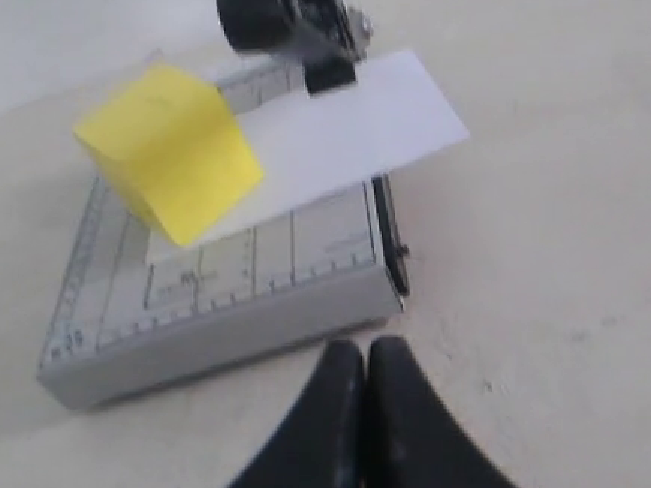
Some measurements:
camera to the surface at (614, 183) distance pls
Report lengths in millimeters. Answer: 360 mm.
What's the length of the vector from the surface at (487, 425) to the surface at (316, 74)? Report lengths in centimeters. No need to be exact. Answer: 24 cm.
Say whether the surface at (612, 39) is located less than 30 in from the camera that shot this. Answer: Yes.
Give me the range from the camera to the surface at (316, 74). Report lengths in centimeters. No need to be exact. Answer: 45 cm.
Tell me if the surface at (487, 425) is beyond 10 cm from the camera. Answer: Yes.
